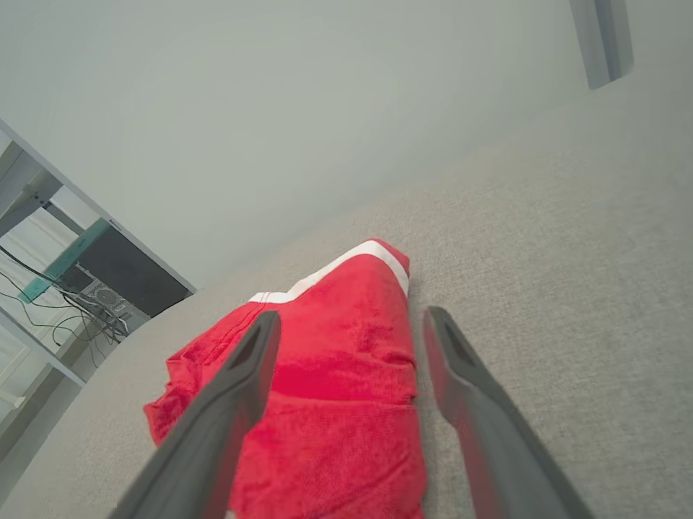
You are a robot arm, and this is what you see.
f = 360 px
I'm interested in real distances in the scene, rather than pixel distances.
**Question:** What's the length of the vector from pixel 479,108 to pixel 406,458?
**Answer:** ~23.5 inches

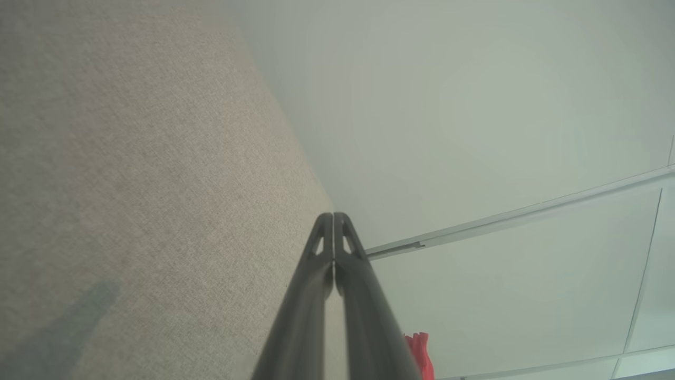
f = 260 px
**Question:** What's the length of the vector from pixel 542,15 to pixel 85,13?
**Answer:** ~29.5 inches

